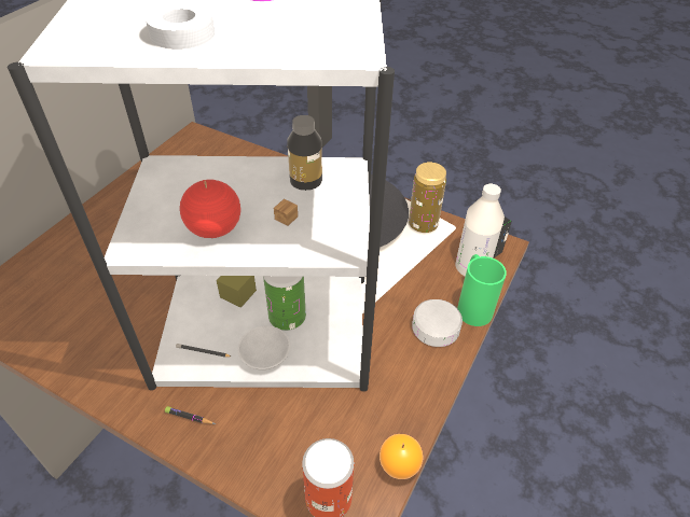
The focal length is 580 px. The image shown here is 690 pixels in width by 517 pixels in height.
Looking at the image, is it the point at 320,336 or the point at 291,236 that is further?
the point at 320,336

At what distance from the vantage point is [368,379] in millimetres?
924

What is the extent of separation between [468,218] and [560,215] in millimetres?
1375

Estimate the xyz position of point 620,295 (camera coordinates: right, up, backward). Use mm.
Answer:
(944, -127, -1988)

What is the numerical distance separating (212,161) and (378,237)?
1.106ft

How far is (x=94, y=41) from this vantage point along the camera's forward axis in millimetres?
574

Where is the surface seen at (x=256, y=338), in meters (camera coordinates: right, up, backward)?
(-0.151, -0.137, -0.986)

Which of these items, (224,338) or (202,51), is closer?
(202,51)

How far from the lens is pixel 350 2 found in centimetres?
64.6

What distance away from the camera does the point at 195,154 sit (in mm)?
1383

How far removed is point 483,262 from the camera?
101.1 centimetres

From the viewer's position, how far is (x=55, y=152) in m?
0.604

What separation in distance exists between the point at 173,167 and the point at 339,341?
0.393 meters

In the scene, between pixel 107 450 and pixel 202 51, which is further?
pixel 107 450

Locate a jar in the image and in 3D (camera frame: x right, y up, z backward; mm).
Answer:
(427,197), at (161, 119, -1131)

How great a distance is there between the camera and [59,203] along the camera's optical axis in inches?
47.22

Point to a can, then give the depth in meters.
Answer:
(328, 478), 0.723 meters

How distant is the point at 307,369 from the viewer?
953 millimetres

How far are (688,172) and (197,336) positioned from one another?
7.587 ft
